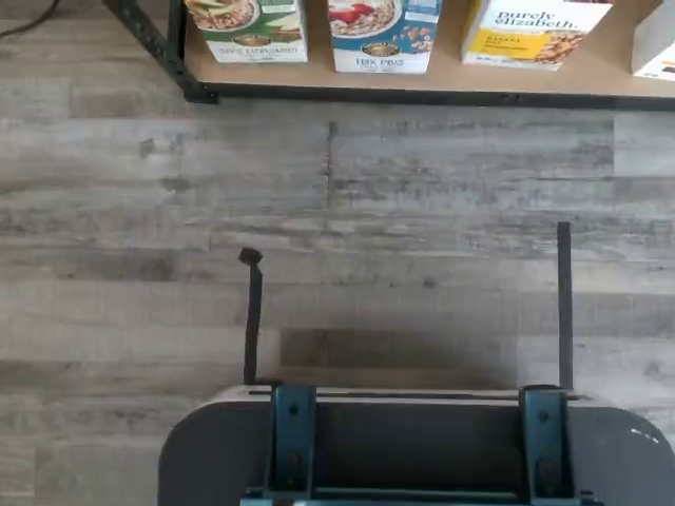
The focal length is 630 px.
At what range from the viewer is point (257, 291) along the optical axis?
958 mm

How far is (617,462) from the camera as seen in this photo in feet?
2.019

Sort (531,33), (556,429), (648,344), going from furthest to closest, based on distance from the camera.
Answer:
(648,344) > (531,33) > (556,429)

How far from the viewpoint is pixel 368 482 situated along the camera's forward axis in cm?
62.0

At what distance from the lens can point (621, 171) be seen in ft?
3.092

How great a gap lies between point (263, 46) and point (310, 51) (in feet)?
0.282

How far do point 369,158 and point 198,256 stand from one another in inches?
11.74

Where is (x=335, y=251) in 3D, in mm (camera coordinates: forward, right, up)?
(953, -16, 20)

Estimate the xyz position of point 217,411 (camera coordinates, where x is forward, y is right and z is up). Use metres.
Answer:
(0.627, -0.127, -0.145)

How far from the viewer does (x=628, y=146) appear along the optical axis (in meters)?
0.944

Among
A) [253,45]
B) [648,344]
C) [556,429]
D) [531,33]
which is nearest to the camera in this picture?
[556,429]

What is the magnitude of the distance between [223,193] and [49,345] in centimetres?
34.9

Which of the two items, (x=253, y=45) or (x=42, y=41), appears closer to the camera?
(x=253, y=45)

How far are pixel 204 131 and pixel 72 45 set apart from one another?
0.245 m

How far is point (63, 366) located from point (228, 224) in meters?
0.328

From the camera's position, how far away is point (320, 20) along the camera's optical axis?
2.915 feet

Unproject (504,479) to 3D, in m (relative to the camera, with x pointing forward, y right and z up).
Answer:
(0.612, 0.151, -0.205)

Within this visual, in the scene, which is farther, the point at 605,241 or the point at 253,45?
the point at 605,241

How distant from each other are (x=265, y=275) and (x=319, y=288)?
84 mm

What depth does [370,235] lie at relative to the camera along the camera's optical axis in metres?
0.951

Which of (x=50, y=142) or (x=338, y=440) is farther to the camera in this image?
(x=50, y=142)

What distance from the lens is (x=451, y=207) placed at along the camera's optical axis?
0.948 m

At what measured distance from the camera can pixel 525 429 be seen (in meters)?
0.587
